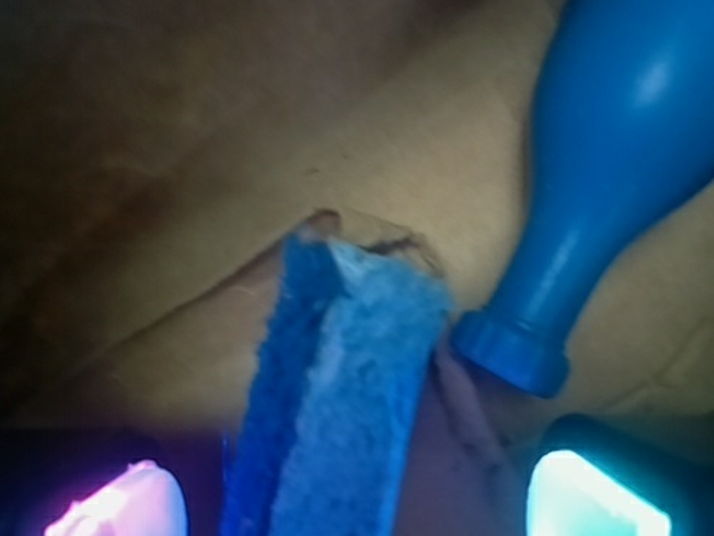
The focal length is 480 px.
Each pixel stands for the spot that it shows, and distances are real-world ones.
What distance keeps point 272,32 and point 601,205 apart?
0.06 m

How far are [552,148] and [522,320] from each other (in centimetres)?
2.5

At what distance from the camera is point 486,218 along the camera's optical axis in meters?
0.09

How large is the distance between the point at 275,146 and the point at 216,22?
0.02m

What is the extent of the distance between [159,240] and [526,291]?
6.5cm

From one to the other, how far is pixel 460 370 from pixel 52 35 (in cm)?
7.8

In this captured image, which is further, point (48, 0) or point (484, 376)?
point (484, 376)

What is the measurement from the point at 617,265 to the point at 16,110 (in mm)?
99

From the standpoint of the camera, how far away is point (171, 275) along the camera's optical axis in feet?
0.29

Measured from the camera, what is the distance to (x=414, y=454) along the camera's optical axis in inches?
3.24

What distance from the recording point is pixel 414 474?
0.08m

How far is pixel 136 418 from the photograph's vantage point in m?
0.09

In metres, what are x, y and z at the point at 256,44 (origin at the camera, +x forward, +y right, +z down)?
(0.082, -0.017, -0.038)

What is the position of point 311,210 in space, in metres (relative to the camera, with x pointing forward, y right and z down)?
(0.089, -0.008, -0.011)

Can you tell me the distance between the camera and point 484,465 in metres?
0.08

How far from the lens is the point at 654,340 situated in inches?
3.27

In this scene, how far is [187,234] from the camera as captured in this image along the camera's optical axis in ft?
0.29

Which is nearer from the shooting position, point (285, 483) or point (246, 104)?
point (285, 483)

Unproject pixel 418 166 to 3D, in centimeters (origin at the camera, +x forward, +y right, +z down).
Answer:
(9.0, 1.1, -1.9)

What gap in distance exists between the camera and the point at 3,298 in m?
0.08
